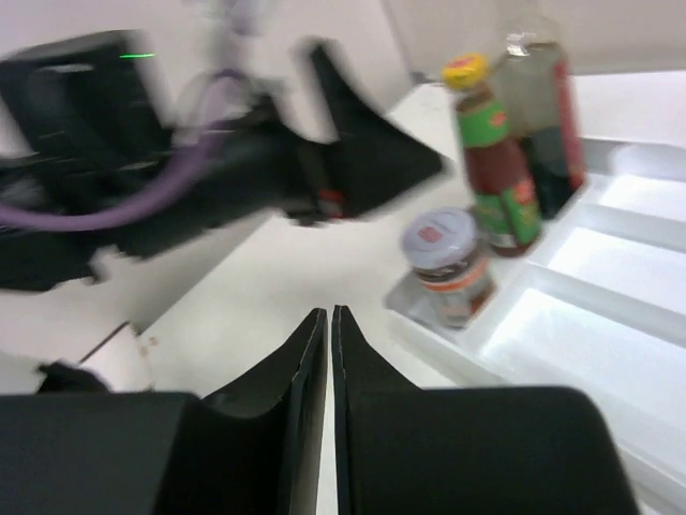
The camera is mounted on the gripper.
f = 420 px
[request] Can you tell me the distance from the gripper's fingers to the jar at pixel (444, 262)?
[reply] approximately 193 mm
